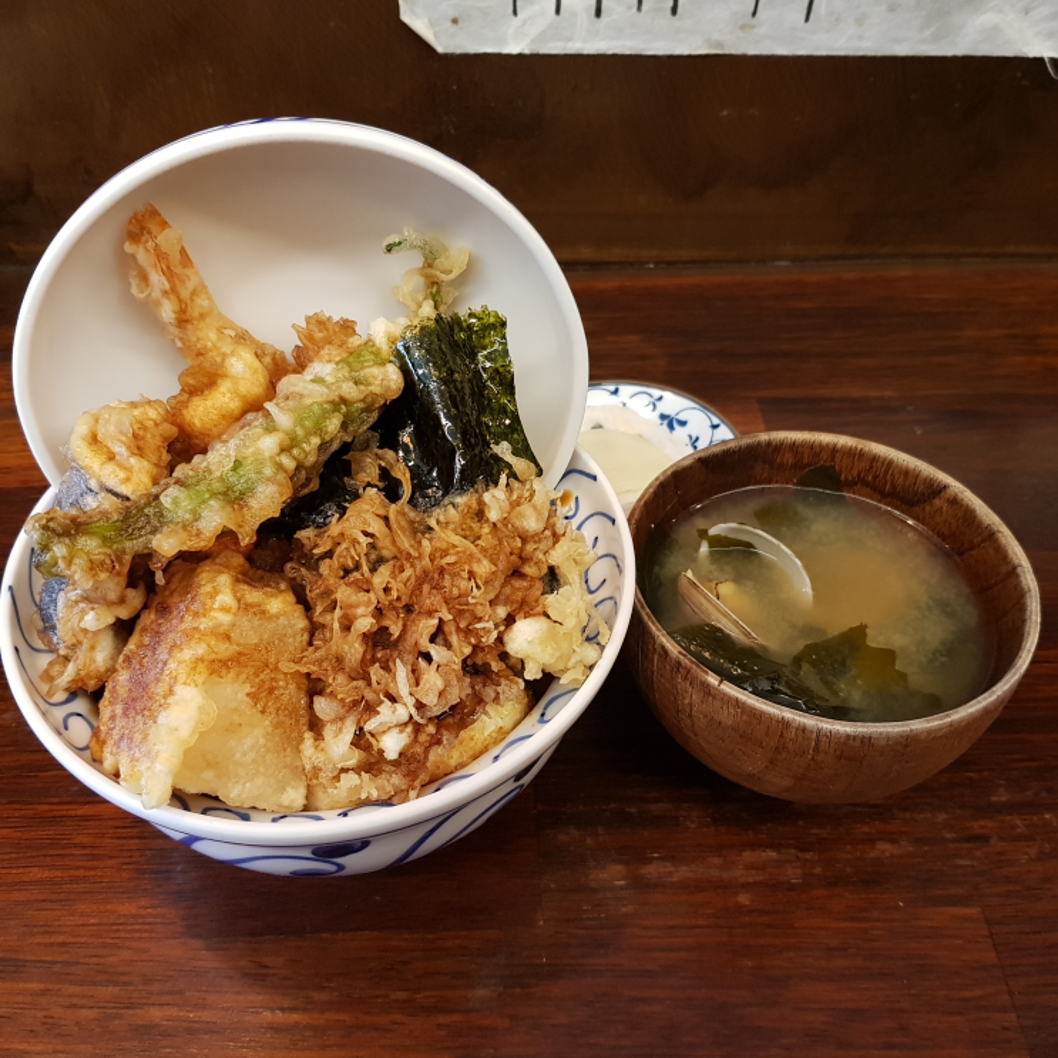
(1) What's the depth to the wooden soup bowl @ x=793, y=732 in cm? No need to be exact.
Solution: 30 centimeters
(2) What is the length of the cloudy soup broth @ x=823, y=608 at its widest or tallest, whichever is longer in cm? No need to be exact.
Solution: 11 centimeters
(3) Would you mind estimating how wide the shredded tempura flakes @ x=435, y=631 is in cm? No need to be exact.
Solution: 7 centimeters
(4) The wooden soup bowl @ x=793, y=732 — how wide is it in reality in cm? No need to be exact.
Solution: 11 centimeters
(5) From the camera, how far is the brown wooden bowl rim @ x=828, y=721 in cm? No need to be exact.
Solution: 30 centimeters
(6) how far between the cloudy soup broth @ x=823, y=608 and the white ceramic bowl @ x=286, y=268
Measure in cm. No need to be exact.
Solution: 19 centimeters
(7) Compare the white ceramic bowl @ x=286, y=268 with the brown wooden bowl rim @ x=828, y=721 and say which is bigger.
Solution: the white ceramic bowl
